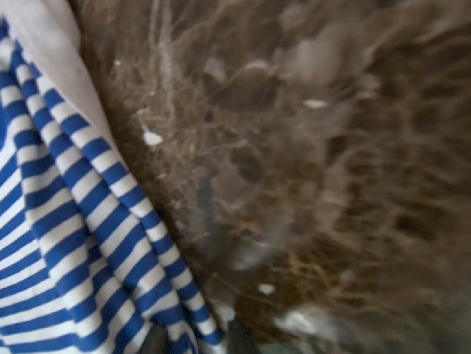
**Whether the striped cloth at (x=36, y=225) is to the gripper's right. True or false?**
false

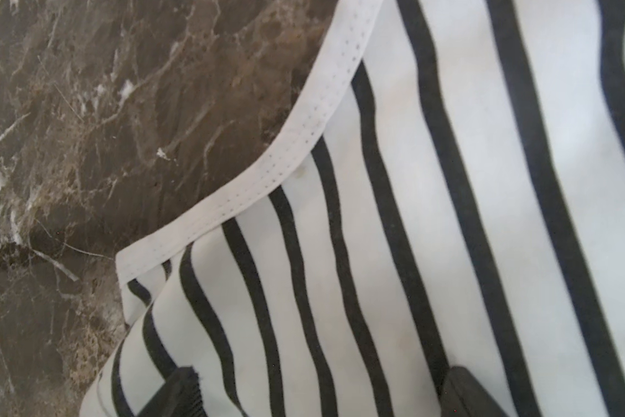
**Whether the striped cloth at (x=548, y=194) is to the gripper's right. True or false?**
true

